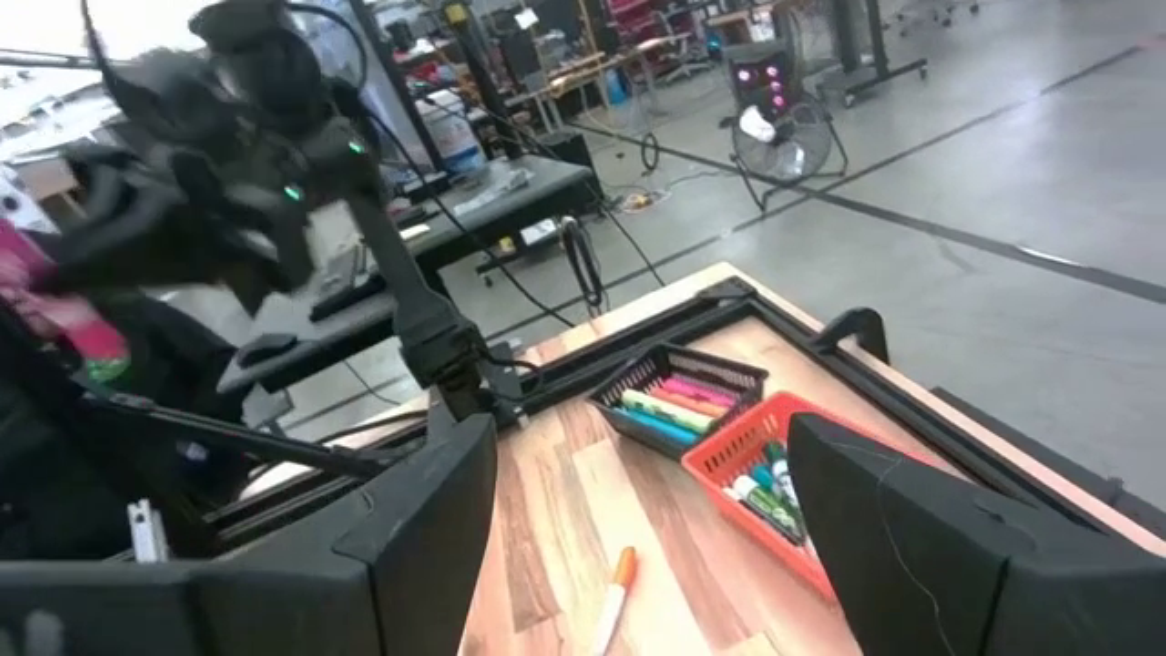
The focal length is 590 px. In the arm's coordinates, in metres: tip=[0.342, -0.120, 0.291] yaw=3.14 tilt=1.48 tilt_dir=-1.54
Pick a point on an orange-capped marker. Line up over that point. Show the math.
Orange-capped marker: pixel (625, 571)
Spot straight below the gripper: below the image
Gap right in the image ≈ -0.069 m
Gap up in the image ≈ 0.239 m
Image right, in the arm's axes = (cos(yaw), sin(yaw)) = (cos(3.14), sin(3.14)) = (-1.000, 0.002)
Image up, in the arm's axes = (-sin(yaw), cos(yaw)) = (-0.002, -1.000)
Move = gap right · image right + gap up · image up = -0.069 · (-1.000, 0.002) + 0.239 · (-0.002, -1.000) = (0.069, -0.239) m
Target = tip + move = (0.342, -0.120) + (0.069, -0.239) = (0.411, -0.359) m
Distance to move = √(0.069² + (-0.239)²) = 0.249 m
Lined up already (within 0.02 m)? 0.249 ≥ 0.02, so no
